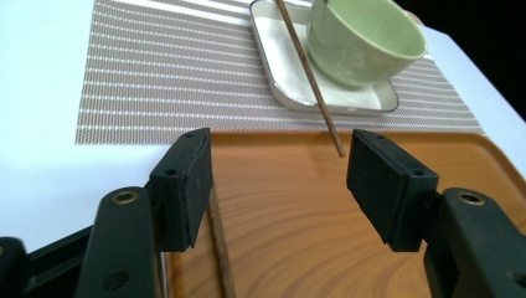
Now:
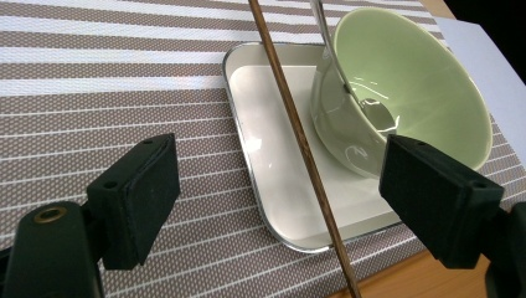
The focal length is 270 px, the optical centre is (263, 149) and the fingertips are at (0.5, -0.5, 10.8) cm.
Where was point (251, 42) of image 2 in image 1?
[268, 0]
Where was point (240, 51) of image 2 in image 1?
[260, 4]
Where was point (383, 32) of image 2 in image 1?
out of view
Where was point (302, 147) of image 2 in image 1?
[302, 61]
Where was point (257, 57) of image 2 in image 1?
[272, 12]
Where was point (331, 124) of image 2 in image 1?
[324, 45]
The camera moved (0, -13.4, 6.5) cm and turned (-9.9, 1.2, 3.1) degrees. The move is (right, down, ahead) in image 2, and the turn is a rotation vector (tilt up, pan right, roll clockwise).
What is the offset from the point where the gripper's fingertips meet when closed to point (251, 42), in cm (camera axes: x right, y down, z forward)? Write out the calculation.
Same point in image 1: (268, 0)
Lens distortion: small
Corrected for the turn = (268, 0) rotated by (9.9, -1.2, -3.1) degrees = (252, -68)
Parallax in y = -68 - 42 = -110 px
Pixels from centre = -68 - 149 = -217 px
Depth = (focal length * move down - pixels from centre * move ahead) / parallax = (270 * (-13.4) - (-217) * 6.5) / (-110) = (-3618 - (-1410.5)) / (-110) = -2207.5 / (-110) = 20.1 cm
Right of the camera = (x - centre x) * depth / focal length = (251 - 263) * 20.1 / 270 = -0.9 cm
Down from the camera = (y - centre y) * depth / focal length = (42 - 149) * 20.1 / 270 = -8.0 cm
Offset = (right, down, depth) - fingertips = (-0.9, -8.0, 20.1) - (0.5, -0.5, 10.8) = (-1.4, -7.5, 9.3) cm
If I closed now, would that point be between the fingertips? no
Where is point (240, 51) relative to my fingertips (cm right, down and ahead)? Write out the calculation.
Same point in image 1: (260, 4)
Lens distortion: small
Corrected for the turn = (260, 4) rotated by (9.9, -1.2, -3.1) degrees = (243, -63)
Parallax in y = -63 - 51 = -114 px
Pixels from centre = -63 - 149 = -212 px
Depth = (focal length * move down - pixels from centre * move ahead) / parallax = (270 * (-13.4) - (-212) * 6.5) / (-114) = (-3618 - (-1378)) / (-114) = -2240 / (-114) = 19.6 cm
Right of the camera = (x - centre x) * depth / focal length = (240 - 263) * 19.6 / 270 = -1.7 cm
Down from the camera = (y - centre y) * depth / focal length = (51 - 149) * 19.6 / 270 = -7.1 cm
Offset = (right, down, depth) - fingertips = (-1.7, -7.1, 19.6) - (0.5, -0.5, 10.8) = (-2.2, -6.6, 8.8) cm
If I closed now, would that point be between the fingertips? no
